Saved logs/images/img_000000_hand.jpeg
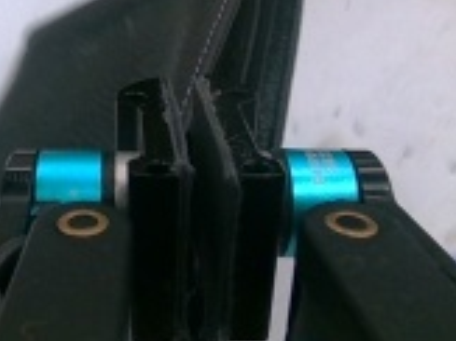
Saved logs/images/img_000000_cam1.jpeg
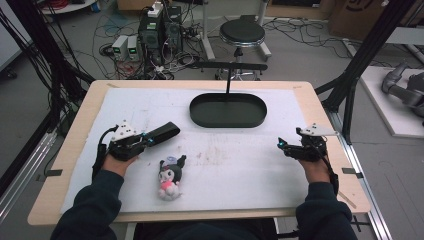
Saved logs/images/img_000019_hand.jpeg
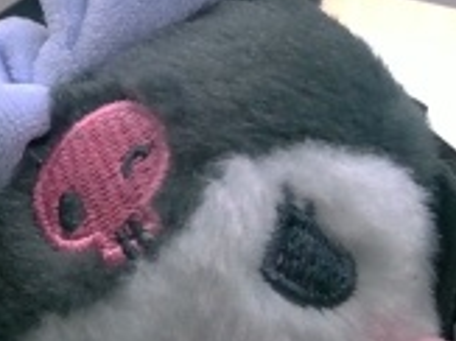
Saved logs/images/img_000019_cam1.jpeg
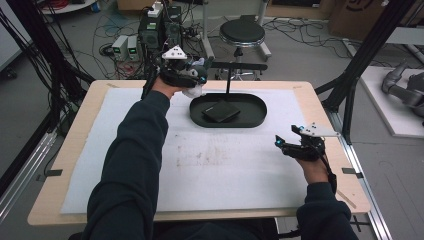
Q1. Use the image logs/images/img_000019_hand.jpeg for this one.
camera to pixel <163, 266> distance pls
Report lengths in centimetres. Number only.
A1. 7.3

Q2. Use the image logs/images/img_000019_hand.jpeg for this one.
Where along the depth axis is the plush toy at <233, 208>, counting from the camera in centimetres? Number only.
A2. 7.3

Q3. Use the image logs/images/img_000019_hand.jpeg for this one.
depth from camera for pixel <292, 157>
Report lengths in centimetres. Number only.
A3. 7.6

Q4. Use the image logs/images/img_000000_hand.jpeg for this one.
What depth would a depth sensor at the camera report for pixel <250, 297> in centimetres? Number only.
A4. 8.8

